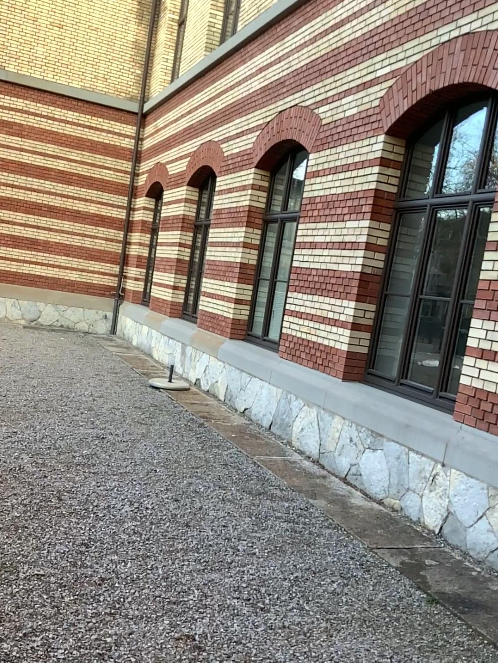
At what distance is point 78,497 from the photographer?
490 centimetres

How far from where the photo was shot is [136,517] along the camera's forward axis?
185 inches

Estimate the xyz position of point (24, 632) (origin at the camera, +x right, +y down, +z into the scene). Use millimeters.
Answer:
(-975, 1308, 3066)

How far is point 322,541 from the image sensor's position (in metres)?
4.70

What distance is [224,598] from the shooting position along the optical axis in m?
3.66

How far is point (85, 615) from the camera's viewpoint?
328 cm

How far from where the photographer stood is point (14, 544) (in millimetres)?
3982

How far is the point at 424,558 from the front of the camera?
15.0 ft

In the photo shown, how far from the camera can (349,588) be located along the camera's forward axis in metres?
3.99

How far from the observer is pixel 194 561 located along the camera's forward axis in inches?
161
